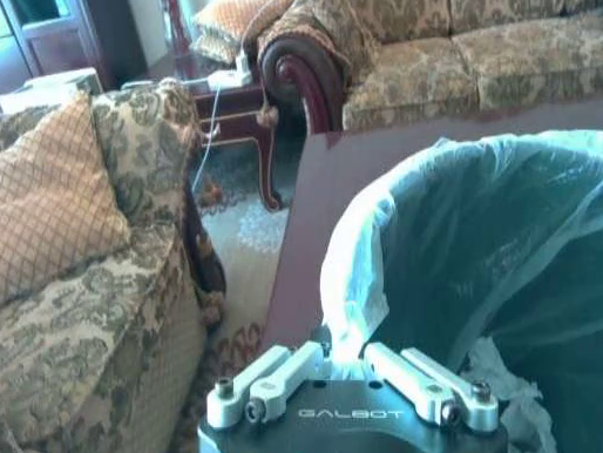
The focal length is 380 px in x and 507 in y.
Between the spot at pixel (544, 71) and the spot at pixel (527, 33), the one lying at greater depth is the spot at pixel (527, 33).
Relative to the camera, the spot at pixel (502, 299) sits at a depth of 0.25 meters.
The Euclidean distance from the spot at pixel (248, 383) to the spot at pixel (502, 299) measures 0.20 meters.
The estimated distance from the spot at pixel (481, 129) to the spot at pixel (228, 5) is 1.45 meters.
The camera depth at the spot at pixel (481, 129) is 1.03 meters.
